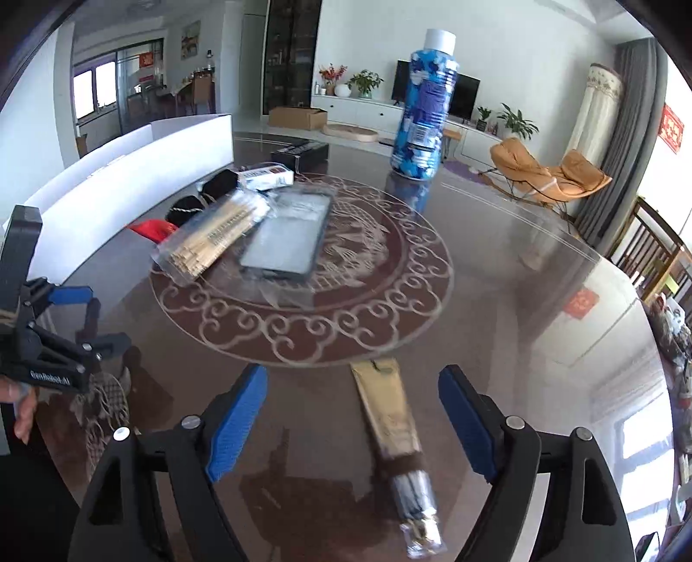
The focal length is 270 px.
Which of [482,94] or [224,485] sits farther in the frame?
[482,94]

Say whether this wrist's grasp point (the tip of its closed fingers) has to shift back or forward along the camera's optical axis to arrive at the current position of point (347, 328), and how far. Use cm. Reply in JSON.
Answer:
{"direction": "forward", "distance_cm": 8.5}

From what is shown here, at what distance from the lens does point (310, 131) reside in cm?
247.4

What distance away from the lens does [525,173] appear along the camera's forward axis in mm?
1300

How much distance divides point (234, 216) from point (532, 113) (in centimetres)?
299.2

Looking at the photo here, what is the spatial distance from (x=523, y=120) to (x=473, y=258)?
2.71 meters

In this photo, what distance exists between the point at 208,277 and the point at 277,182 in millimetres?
197

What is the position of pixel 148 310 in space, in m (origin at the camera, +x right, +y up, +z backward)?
(-0.190, -0.012, -0.198)

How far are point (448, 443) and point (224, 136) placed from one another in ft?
1.81

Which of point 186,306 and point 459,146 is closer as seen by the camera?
point 186,306

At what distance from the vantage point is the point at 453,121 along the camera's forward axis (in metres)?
2.12

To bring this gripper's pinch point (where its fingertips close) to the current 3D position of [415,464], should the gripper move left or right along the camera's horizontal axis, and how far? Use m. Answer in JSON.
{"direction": "right", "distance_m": 0.036}

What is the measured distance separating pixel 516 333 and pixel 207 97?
488.5 centimetres

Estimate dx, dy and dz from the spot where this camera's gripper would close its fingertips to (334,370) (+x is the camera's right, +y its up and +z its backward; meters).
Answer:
(-0.012, -0.017, -0.059)

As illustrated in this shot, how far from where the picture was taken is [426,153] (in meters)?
0.40

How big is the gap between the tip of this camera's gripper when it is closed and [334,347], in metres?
0.07

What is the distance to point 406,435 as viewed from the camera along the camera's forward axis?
0.14m

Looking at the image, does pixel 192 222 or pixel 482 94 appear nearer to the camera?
pixel 192 222

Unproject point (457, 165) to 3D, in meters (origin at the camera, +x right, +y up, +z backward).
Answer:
(1.002, 1.231, -2.131)

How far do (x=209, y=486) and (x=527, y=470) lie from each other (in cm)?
8.1

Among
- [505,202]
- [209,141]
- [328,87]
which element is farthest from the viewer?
[328,87]

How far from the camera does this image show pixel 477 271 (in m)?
0.29

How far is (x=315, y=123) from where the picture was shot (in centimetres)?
246.7

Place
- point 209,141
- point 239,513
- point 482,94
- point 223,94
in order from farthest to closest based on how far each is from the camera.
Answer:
1. point 223,94
2. point 482,94
3. point 209,141
4. point 239,513

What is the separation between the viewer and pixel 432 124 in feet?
1.19

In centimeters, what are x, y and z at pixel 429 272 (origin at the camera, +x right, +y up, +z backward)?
(8.5, 2.7, -27.4)

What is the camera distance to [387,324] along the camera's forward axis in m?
0.22
